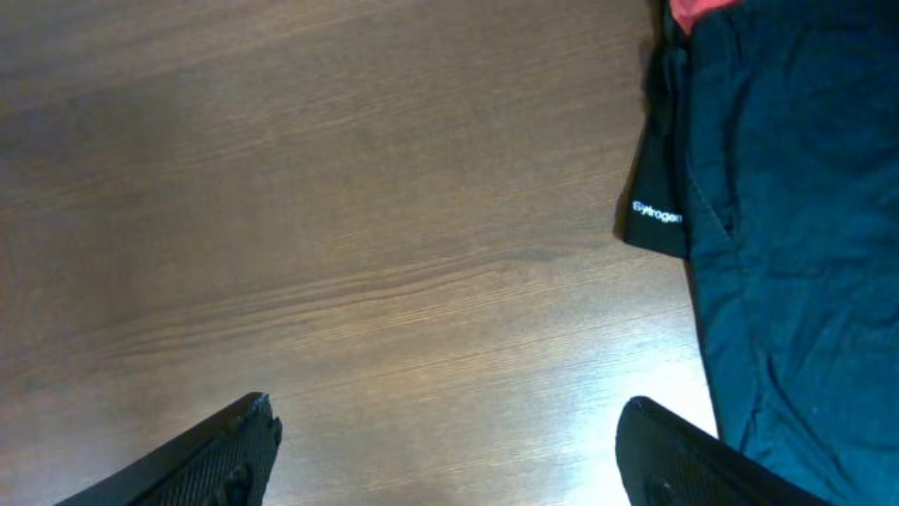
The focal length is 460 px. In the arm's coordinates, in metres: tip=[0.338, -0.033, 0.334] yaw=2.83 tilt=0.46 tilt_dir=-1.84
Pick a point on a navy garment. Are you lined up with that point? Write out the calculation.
Navy garment: at (788, 162)
Spot straight below the gripper: (453, 299)
Gap right in the picture: about 0.284 m
Gap up in the picture: about 0.122 m
Picture right, in the arm's axes = (cos(yaw), sin(yaw)) = (cos(2.83), sin(2.83)) = (-0.952, 0.307)
Picture up, in the arm's axes = (-sin(yaw), cos(yaw)) = (-0.307, -0.952)
Move = gap right * picture right + gap up * picture up = 0.284 * (-0.952, 0.307) + 0.122 * (-0.307, -0.952) = (-0.308, -0.029) m
New position = tip + move = (0.338, -0.033) + (-0.308, -0.029) = (0.030, -0.062) m
Distance to move = sqrt((-0.308)^2 + (-0.029)^2) = 0.309 m
Lined up (within 0.02 m)? 0.309 >= 0.02, so no
